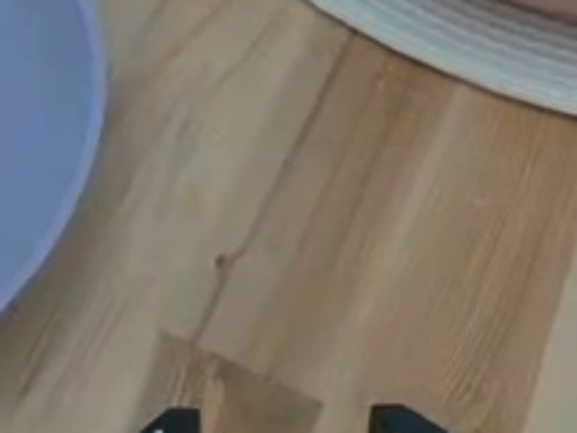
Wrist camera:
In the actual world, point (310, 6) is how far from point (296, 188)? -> 6.7 cm.
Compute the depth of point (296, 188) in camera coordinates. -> 22.9 cm.
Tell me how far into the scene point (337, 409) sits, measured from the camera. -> 19.6 cm.
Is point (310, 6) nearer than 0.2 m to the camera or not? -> No.
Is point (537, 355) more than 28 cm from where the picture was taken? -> No.
